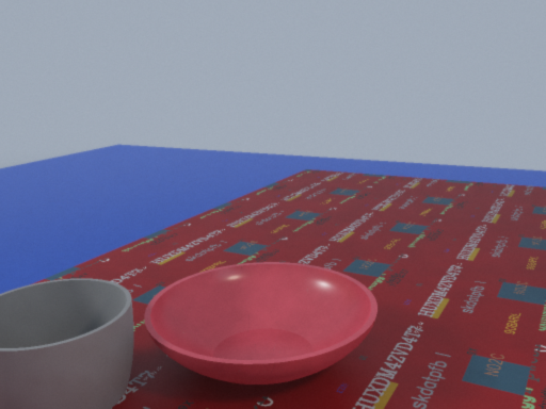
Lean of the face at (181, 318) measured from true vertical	48 degrees
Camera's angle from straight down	75 degrees
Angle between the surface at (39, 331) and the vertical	8 degrees
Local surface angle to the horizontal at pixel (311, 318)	34 degrees
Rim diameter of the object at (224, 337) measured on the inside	0.168 m
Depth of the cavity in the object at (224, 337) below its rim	0.042 m
